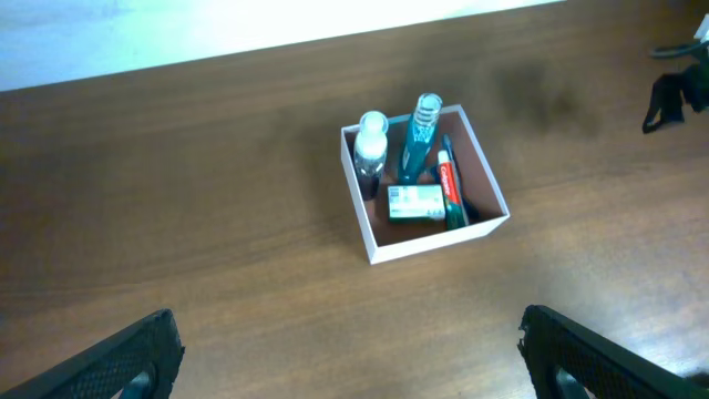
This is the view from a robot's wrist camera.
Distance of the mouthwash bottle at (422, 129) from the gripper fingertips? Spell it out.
forty-one centimetres

